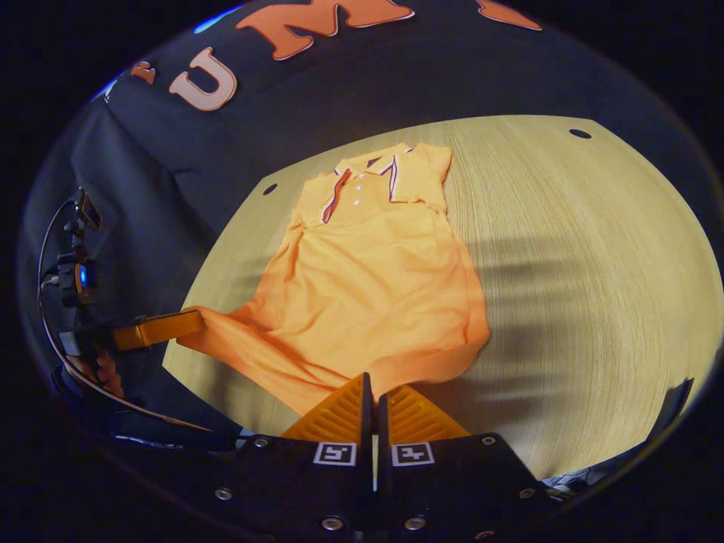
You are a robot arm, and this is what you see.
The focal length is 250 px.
Input: Find the depth of the point at (335, 129). Reply in plain English.
Output: Approximately 57.8 cm.
Input: Where along the depth axis is the point at (317, 168), counting from the camera? Reply in plain English.
Output: Roughly 56.0 cm.
Input: depth from camera for the point at (449, 354)
Reply in plain English.
Output: Looks like 14.6 cm.
Input: Tell me if the point at (257, 256) is farther away than the point at (528, 241).
Output: yes
Input: Along the viewing direction, how far away is the point at (554, 236)? Reply in plain English.
Output: Looks like 18.1 cm.
